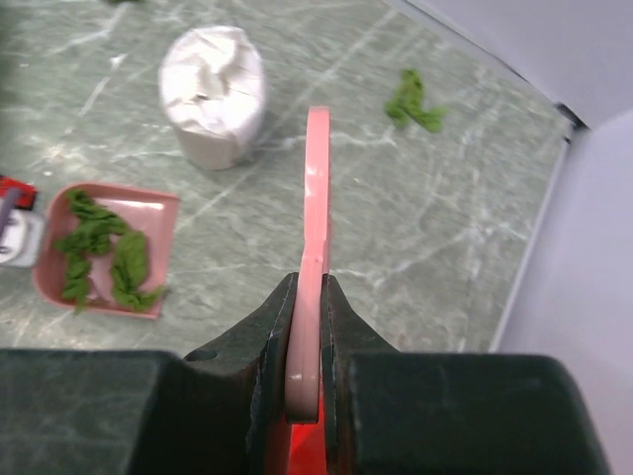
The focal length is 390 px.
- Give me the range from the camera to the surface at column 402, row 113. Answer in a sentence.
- The camera is separated from the surface at column 402, row 113 by 21.5in.
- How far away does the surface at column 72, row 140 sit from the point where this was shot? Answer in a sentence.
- The surface at column 72, row 140 is at a depth of 17.9in.
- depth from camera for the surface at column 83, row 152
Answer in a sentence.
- Measured from the camera, the surface at column 83, row 152 is 17.9in away.
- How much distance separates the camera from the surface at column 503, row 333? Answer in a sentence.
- From where the picture was taken, the surface at column 503, row 333 is about 21.5in away.
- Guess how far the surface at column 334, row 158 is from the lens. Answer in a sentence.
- From the viewpoint of this photo, the surface at column 334, row 158 is 20.5in away.
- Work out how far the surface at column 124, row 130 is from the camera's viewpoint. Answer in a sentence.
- From the lens, the surface at column 124, row 130 is about 18.4in away.
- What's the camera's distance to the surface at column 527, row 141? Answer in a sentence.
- Measured from the camera, the surface at column 527, row 141 is 23.4in away.
